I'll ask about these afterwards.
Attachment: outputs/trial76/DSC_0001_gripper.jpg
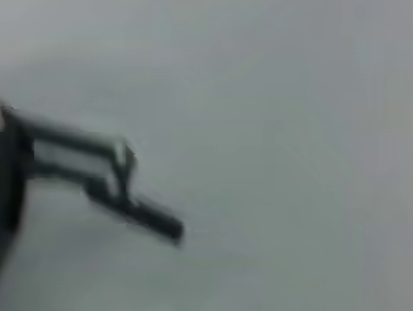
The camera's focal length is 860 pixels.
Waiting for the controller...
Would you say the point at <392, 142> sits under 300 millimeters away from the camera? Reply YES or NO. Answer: NO
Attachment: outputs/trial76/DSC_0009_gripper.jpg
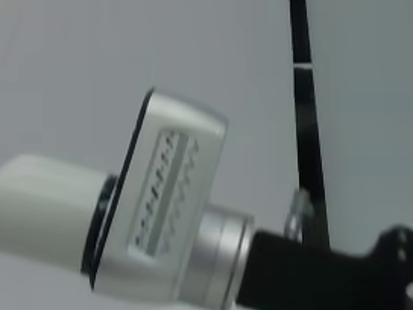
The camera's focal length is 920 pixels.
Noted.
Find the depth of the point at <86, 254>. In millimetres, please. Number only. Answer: 477
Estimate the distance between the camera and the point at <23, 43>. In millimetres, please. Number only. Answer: 840
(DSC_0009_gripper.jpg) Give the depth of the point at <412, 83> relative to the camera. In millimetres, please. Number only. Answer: 866
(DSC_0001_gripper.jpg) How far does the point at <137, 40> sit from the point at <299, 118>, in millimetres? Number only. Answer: 81
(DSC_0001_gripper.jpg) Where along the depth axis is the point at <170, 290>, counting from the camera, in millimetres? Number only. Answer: 346
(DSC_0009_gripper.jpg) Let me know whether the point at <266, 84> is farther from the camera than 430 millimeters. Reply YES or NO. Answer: YES
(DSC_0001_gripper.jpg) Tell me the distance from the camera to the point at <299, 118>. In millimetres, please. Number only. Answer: 376
